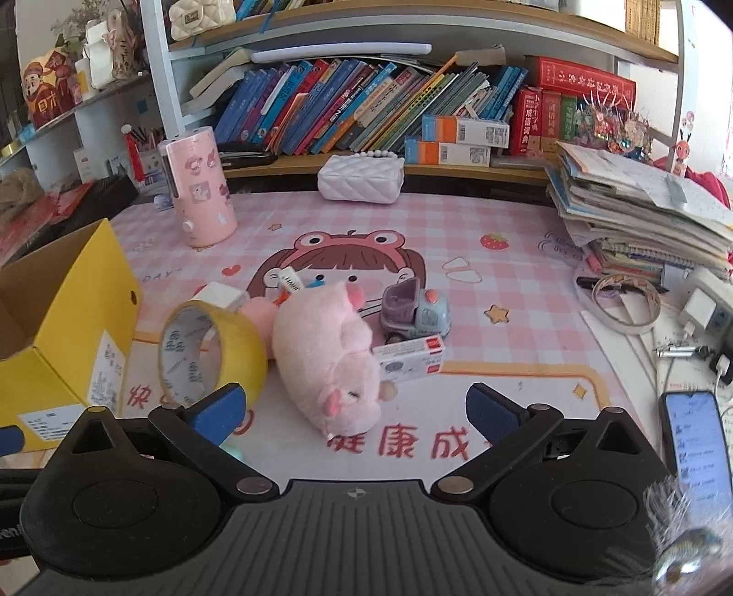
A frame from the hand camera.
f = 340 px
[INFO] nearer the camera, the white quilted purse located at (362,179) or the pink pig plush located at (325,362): The pink pig plush
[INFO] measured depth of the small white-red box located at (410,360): 244 mm
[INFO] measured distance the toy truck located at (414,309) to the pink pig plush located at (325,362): 93 mm
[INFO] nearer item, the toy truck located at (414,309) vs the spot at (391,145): The toy truck located at (414,309)
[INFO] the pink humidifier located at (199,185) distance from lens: 392 mm
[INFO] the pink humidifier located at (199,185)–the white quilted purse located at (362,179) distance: 223 mm
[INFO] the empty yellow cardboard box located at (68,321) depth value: 200 mm
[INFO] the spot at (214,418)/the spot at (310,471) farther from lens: The spot at (310,471)
